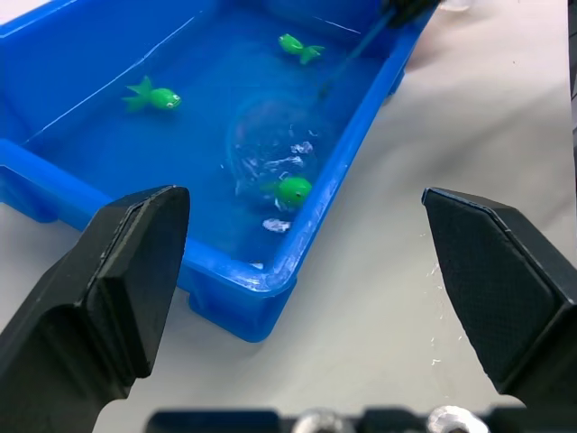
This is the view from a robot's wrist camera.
closest between pixel (87,236) and pixel (279,368): pixel (87,236)
pixel (155,207) depth value (cm): 7.3
relative depth pixel (216,271) wrt pixel (111,232) (cm): 7.2
deeper object, pixel (89,196) vs pixel (308,55): pixel (308,55)
